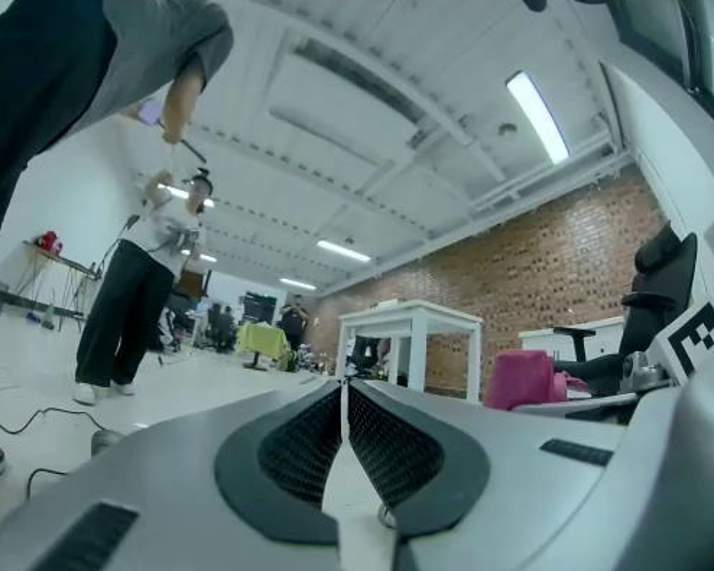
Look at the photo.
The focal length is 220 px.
**I'd like to know which is nearer the camera: the point at (375, 268) or the point at (497, 125).**
the point at (497, 125)

**The point at (528, 263) to the point at (282, 288), how far? [m]**
about 6.14 m

**Pick the farther one: the point at (528, 263) or the point at (402, 350).**
the point at (402, 350)

**Kindly provide the distance between the point at (375, 268) and the point at (402, 350). [m]**
about 2.55 m

**please estimate depth for the point at (308, 250)
[m]**
about 5.43 m

**Given the point at (253, 349) and the point at (282, 288), return the one closer to the camera.**
the point at (253, 349)

